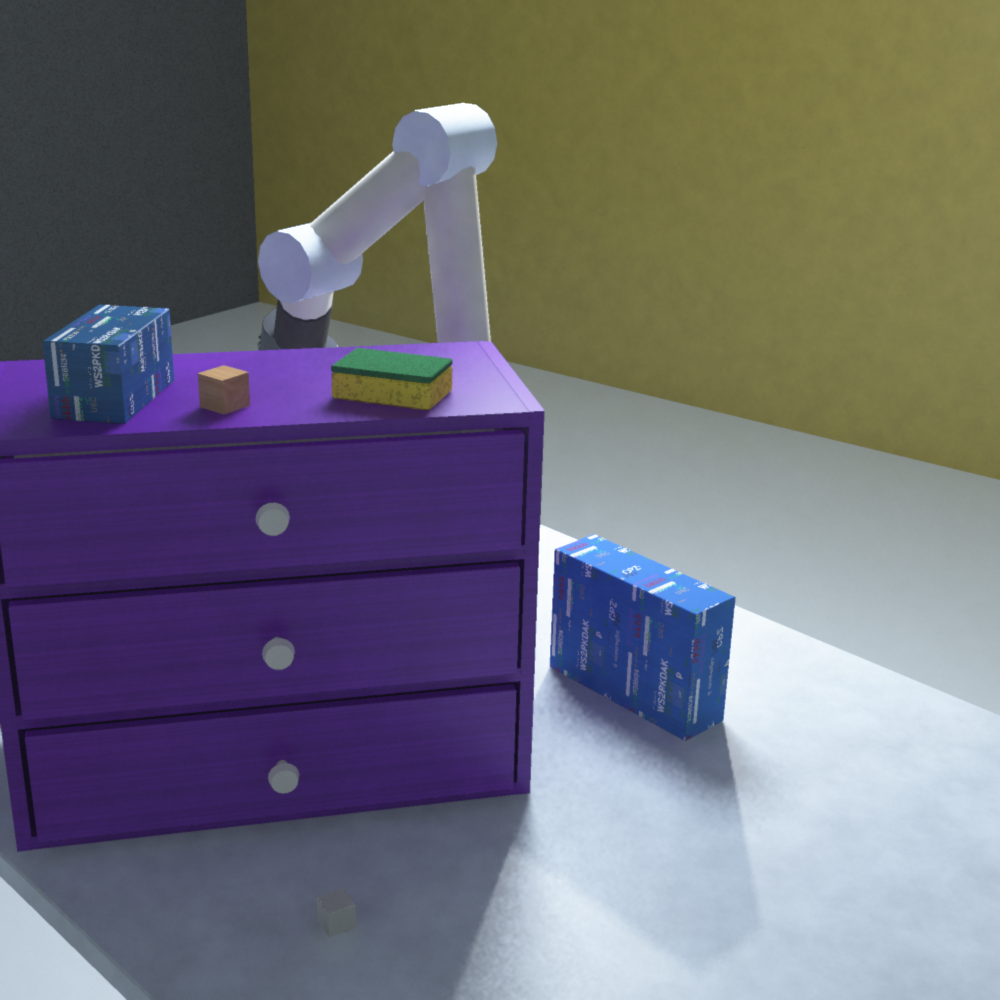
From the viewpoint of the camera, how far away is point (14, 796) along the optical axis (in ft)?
4.09

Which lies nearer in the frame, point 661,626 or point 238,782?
point 238,782

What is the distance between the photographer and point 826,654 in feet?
5.39

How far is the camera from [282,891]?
1.23 meters

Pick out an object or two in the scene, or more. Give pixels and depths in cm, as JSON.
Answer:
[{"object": "box", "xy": [108, 363], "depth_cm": 114.3}]

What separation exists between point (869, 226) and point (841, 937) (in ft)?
11.85

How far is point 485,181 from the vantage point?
530.4 centimetres

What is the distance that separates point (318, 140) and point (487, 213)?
2.919 feet

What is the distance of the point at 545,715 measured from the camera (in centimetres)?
150.4

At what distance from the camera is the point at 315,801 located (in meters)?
1.30

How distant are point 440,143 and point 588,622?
54.0 centimetres

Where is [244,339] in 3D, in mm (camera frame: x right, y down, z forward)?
(-1039, -652, 5696)

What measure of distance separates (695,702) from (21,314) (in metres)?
4.39

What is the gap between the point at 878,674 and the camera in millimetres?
1602

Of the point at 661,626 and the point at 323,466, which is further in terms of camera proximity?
the point at 661,626

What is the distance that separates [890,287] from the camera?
4478 mm

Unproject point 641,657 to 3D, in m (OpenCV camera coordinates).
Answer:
(0.149, 0.166, 1.480)

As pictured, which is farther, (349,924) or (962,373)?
(962,373)
